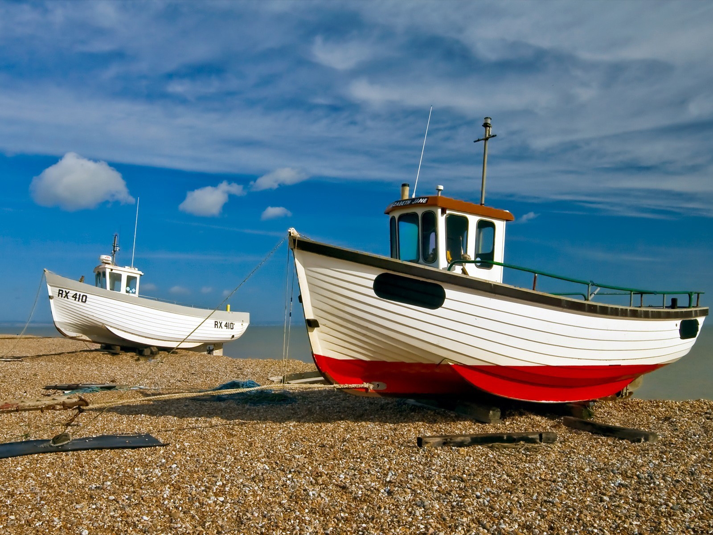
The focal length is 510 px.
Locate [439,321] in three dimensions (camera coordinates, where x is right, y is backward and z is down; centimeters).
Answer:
(109, -674, 71)

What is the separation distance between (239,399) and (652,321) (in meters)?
7.45

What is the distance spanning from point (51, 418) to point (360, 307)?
4.91 m

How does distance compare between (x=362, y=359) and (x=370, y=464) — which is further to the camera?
(x=362, y=359)

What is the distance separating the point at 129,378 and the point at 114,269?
6620 millimetres

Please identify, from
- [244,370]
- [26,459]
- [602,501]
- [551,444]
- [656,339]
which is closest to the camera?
[602,501]

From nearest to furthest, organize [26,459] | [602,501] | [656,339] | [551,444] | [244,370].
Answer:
[602,501], [26,459], [551,444], [656,339], [244,370]

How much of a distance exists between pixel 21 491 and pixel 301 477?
8.02 feet

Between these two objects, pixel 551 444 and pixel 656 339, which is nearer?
pixel 551 444

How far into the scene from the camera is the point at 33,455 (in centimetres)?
548

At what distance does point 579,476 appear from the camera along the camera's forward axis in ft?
16.7

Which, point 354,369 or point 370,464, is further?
point 354,369

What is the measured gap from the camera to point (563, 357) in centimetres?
745

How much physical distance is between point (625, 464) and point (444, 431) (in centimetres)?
227

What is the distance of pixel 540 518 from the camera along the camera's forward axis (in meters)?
4.14

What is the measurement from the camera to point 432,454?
5.80 meters

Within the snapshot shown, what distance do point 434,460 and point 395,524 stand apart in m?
1.66

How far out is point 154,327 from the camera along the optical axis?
1817 centimetres

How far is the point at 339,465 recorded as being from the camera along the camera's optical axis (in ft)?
17.6

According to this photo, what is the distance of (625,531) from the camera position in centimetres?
395

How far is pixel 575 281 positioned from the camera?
7398 mm

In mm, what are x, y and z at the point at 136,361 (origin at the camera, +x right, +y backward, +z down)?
(-7349, -17125, 3135)

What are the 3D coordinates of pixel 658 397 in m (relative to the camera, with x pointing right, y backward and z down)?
(8.68, -14.71, 3.72)
